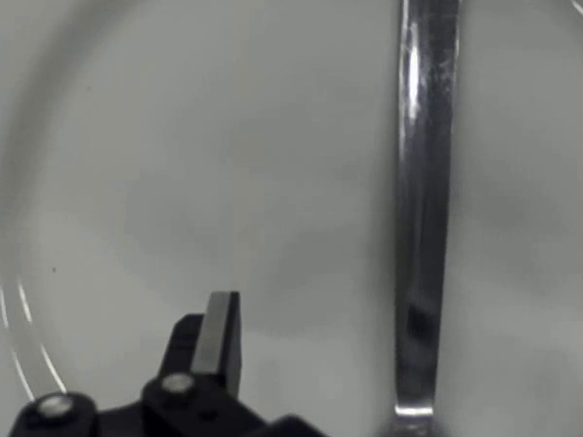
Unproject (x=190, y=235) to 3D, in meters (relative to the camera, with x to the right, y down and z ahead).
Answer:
(-0.026, 0.005, 0.175)

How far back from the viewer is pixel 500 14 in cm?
17.9

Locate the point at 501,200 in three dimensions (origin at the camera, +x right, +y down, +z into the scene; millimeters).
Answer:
(55, -5, 175)

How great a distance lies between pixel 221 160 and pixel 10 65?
62mm

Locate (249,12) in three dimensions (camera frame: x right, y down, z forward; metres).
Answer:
(-0.011, -0.055, 0.180)

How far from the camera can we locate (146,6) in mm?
180

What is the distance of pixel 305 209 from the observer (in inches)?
6.90

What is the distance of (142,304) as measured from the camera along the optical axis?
17.3 cm

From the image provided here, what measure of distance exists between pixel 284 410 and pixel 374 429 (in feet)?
0.077

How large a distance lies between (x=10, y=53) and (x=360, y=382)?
0.127m

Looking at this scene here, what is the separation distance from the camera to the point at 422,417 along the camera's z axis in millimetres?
169

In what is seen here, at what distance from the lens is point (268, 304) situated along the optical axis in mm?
173

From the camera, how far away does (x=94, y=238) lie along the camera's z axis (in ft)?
0.575

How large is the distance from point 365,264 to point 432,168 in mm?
30

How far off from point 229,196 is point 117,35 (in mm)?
53

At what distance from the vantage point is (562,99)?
0.577 ft

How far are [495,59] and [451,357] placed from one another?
7.9cm

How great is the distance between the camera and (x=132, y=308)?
0.173 meters
